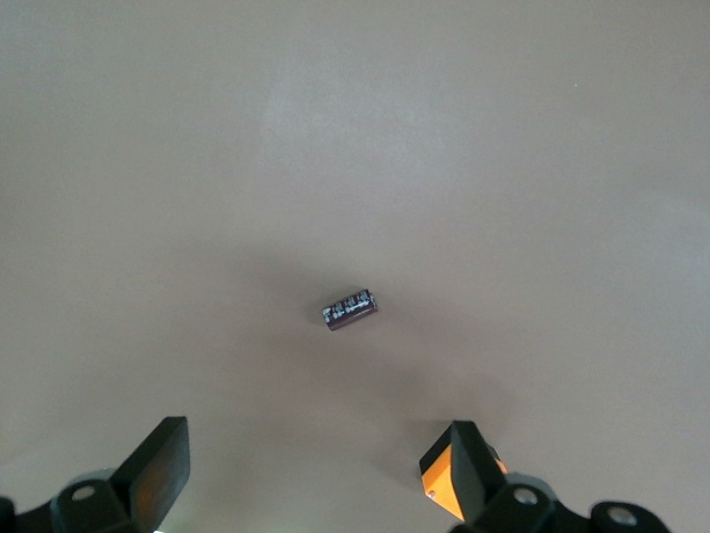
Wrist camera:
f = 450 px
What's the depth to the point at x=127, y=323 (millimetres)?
564 mm
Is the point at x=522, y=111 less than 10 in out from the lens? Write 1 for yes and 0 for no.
0
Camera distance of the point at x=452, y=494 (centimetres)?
53 cm
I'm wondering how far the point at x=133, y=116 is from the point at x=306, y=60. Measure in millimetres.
213 mm
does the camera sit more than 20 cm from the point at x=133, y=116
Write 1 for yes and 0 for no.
1
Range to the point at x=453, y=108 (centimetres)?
52 cm
